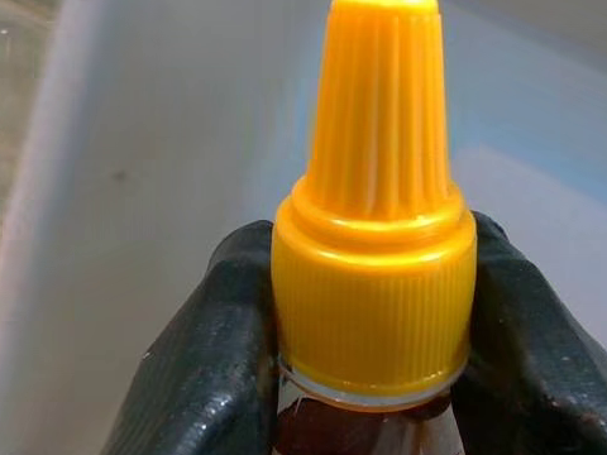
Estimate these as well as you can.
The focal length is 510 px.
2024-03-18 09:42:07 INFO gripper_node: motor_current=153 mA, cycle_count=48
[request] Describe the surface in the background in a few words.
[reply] A smooth, pale grey-blue surface
[request] Does the yellow cap at (x=374, y=187) fall at a range of less than 4 centimeters from the camera? (Y/N)
[reply] N.
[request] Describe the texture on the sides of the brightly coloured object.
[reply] It has fine vertical ridges around its wide base and broader vertical grooves up its narrower top.
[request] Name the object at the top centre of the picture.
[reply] A yellow nozzle-style bottle cap
[request] The surface at (x=211, y=292) is less than 4.9 centimeters from camera, true? (Y/N)
[reply] N.
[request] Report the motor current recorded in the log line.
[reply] The log line records a motor current of 153 mA.
